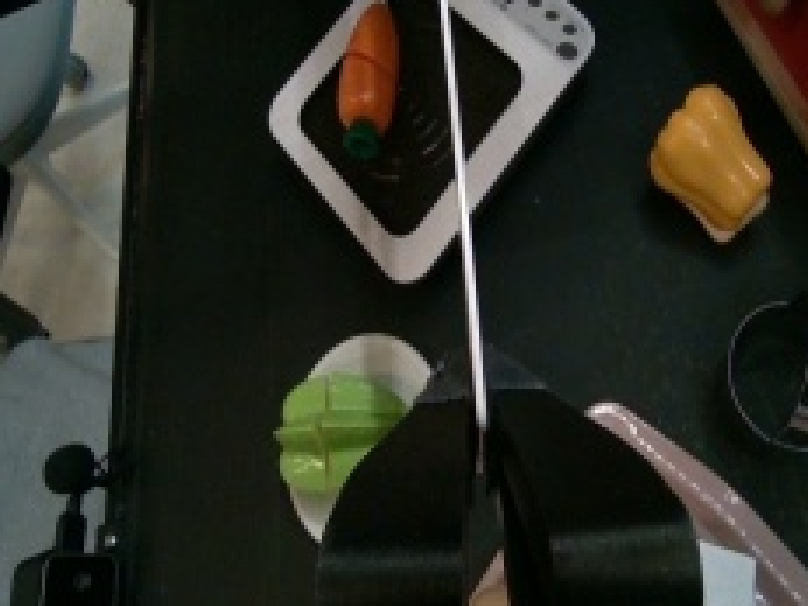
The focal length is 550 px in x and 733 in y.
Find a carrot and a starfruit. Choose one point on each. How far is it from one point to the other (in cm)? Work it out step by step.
Carrot: at (376, 68), depth ≈ 40.3 cm
Starfruit: at (351, 436), depth ≈ 31.4 cm
Difference in the image plane ≈ 18.7 cm
Depth difference = 40.3 - 31.4 = 8.9 cm
Distance = √(difference in the image plane² + depth difference²) = √(18.7² + 8.9²) = 20.7 cm
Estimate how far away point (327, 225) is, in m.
0.410
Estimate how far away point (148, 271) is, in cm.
42.8
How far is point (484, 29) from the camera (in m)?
0.421
